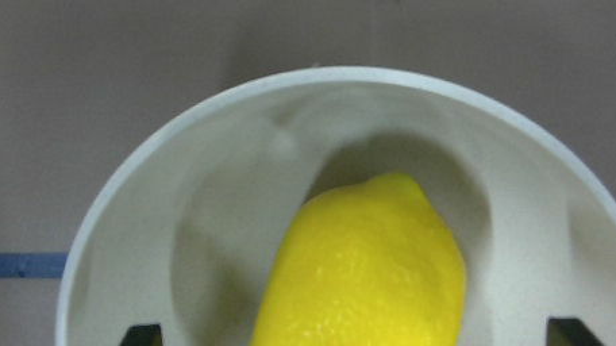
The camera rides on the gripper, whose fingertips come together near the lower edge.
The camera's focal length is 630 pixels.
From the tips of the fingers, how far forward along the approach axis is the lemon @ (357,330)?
6 mm
